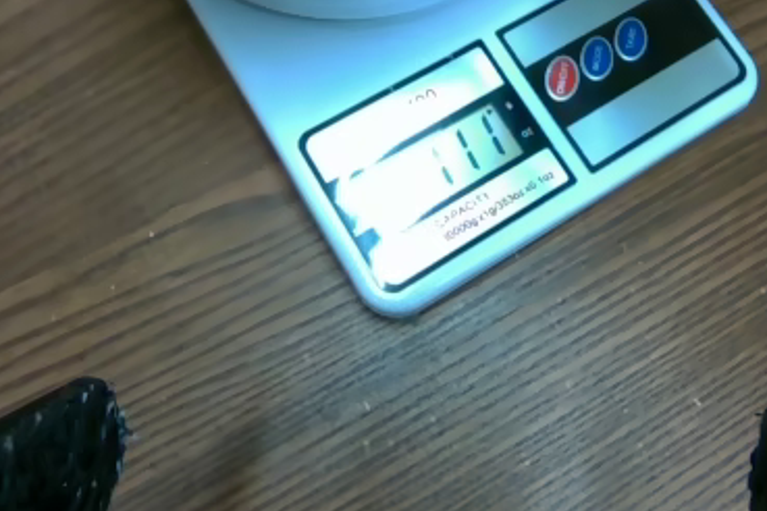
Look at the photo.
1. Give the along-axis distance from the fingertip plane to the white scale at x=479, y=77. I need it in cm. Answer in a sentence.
The along-axis distance from the fingertips to the white scale works out to 13.7 centimetres.
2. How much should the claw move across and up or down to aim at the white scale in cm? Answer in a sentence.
The alignment correction needed for the white scale in the gripper frame is 0.9 centimetres to the right and 0.7 centimetres up.
